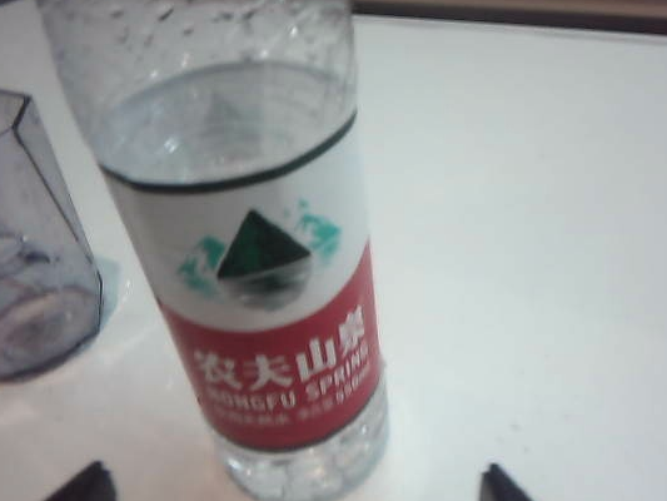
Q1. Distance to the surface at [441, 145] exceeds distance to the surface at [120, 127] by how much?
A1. 10.6 in

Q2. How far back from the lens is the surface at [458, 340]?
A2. 9.4 in

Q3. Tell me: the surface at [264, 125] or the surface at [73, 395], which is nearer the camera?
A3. the surface at [264, 125]

